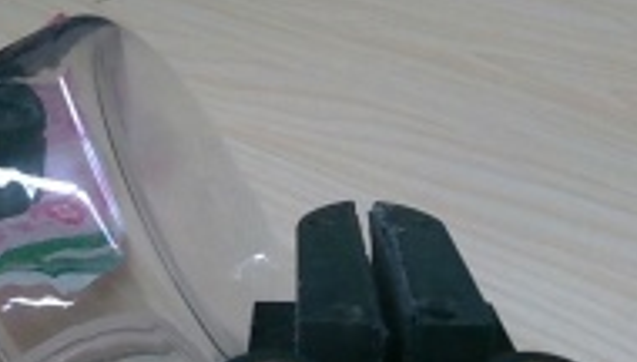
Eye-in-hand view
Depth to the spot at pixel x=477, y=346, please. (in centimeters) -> 7.6 centimeters.
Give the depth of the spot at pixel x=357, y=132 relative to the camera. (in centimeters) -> 35.1 centimeters.
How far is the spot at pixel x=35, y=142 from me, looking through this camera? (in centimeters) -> 11.6 centimeters.
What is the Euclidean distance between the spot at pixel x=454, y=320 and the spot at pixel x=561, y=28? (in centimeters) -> 33.3 centimeters.
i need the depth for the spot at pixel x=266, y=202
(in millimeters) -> 329 millimeters.
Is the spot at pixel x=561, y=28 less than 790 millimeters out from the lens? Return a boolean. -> True
